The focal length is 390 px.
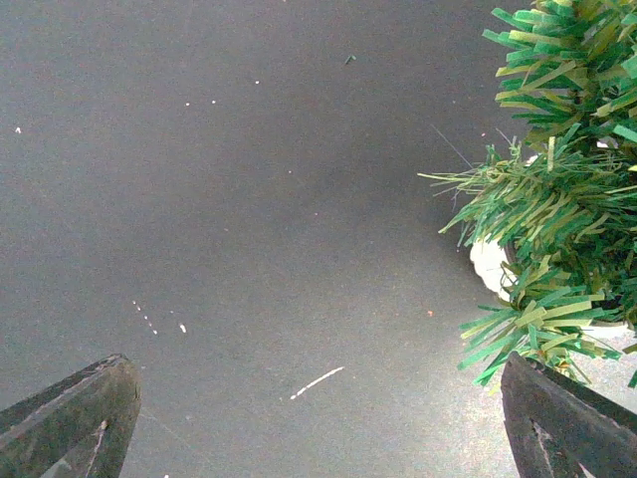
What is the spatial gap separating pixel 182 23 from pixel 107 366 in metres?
0.296

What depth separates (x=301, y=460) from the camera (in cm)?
26.2

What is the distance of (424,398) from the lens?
0.860 feet

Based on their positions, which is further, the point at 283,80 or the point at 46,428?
the point at 283,80

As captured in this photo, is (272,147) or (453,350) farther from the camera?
(272,147)

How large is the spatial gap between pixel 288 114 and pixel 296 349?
170mm

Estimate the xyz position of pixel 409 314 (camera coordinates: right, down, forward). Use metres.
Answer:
(0.062, 0.049, 0.269)

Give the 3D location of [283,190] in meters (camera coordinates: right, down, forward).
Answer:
(-0.026, -0.037, 0.282)

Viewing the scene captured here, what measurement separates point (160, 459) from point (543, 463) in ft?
0.873

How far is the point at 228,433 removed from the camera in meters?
0.266

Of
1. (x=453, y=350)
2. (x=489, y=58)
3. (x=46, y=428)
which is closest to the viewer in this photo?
(x=46, y=428)

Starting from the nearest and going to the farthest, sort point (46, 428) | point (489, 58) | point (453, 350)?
point (46, 428) < point (453, 350) < point (489, 58)

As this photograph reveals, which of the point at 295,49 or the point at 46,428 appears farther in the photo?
the point at 295,49

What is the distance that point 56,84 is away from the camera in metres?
0.300

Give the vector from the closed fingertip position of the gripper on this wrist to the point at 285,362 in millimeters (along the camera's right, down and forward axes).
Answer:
(-24, 50, 174)

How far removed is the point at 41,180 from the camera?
292 mm

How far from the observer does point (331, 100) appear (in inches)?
11.34

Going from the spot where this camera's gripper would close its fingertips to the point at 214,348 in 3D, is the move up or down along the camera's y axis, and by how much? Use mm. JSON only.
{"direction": "down", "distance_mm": 41}

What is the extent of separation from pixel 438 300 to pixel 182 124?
225 mm

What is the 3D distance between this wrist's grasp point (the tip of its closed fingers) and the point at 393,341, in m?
0.182

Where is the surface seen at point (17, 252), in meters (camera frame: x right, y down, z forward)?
(-0.225, 0.008, 0.287)

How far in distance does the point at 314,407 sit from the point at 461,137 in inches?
8.50

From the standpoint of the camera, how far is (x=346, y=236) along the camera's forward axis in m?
0.277

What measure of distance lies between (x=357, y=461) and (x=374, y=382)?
0.053m

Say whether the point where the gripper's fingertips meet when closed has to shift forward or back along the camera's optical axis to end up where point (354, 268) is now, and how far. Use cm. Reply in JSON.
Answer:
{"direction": "forward", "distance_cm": 17.8}

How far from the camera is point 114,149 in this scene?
0.958ft

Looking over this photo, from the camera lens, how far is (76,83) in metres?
0.300
